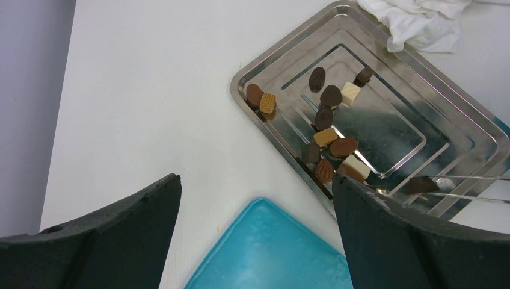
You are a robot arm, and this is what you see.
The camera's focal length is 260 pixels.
Is the teal lid at (270, 253) to the gripper's left or to its right?
=> Right.
How much more must the gripper move forward for its fingers to be level with the teal lid at (270, 253) in cm?
=> ~2.7 cm.
